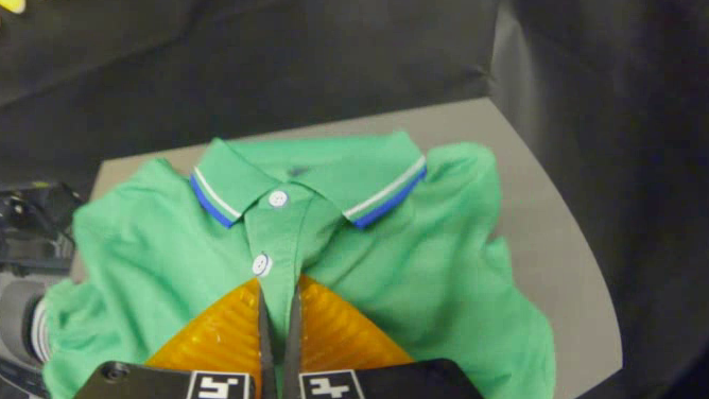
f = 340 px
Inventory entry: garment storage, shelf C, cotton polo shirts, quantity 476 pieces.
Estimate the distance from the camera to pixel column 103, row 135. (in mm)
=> roughly 563 millimeters
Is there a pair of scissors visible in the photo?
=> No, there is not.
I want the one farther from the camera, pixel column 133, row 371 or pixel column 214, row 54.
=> pixel column 214, row 54
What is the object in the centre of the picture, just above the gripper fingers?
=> It is a green polo shirt with a striped collar.
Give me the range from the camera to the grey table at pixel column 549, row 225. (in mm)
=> roughly 209 millimeters
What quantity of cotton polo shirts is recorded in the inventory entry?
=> 476 pieces
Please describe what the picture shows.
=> A robotic gripper with orange fingers is positioned over a green polo shirt lying on a grey surface, with black material in the background.
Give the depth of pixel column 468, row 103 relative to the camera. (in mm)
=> roughly 287 millimeters
